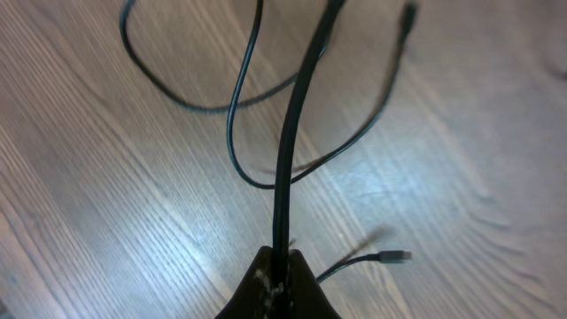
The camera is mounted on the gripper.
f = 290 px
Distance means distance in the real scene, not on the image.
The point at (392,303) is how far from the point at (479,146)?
Looks like 7.1 inches.
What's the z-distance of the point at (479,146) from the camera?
10.4 inches from the camera.
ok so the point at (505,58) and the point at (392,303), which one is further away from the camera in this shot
Probably the point at (392,303).
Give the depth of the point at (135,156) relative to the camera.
The point at (135,156) sits about 11.8 inches away.
